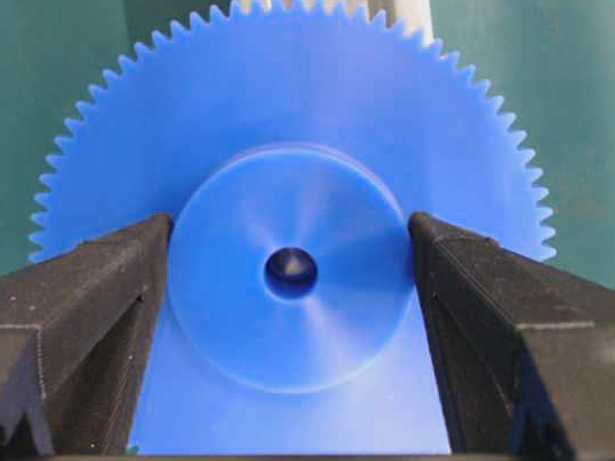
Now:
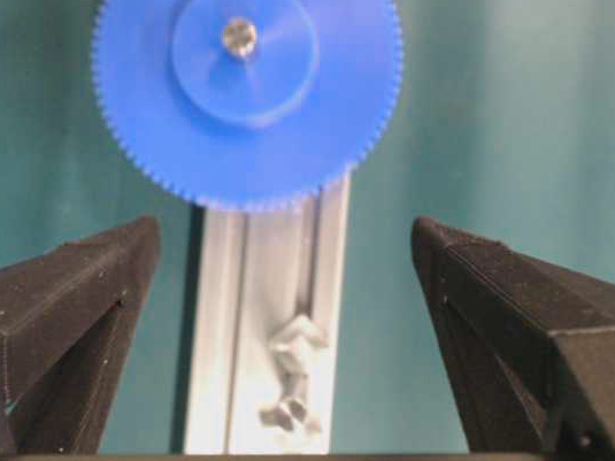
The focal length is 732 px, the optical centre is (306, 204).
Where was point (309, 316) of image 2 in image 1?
out of view
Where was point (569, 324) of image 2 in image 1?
on the gripper
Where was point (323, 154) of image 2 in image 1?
hidden
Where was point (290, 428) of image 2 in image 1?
out of view
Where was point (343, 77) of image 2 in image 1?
hidden
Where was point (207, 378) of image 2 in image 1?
out of view
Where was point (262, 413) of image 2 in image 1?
out of view
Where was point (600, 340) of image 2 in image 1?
on the gripper
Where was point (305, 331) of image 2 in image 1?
out of view
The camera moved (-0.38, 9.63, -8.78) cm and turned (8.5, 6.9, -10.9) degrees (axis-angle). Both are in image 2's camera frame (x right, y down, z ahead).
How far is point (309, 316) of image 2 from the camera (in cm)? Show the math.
Match in image 1: out of view, so can't triangulate
Depth ≈ 31.7 cm
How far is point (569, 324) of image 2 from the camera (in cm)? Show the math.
Match in image 1: it moves with the camera, so can't triangulate
Depth ≈ 9.6 cm
